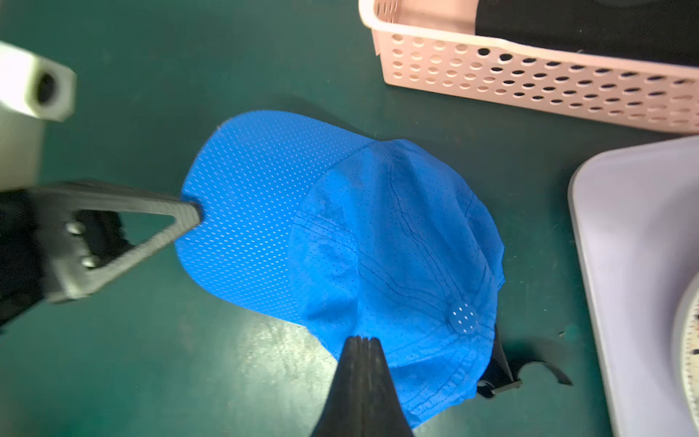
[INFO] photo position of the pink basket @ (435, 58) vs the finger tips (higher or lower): higher
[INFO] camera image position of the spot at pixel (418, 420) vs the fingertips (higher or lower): lower
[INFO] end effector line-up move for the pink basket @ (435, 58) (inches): right: 2 and up: 4
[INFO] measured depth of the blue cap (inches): 6
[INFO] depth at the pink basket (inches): 8
